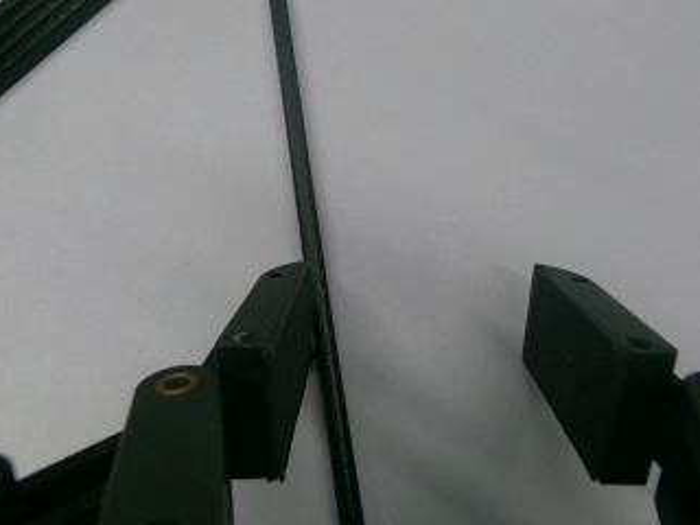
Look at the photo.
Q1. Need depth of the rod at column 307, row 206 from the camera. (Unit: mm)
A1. 128mm.

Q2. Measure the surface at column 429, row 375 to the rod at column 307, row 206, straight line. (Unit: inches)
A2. 2.1in.

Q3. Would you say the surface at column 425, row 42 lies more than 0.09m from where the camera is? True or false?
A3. True.

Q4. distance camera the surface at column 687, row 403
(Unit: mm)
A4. 60mm.

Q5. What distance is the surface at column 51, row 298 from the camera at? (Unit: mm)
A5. 120mm.

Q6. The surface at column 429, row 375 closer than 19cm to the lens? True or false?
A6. True.

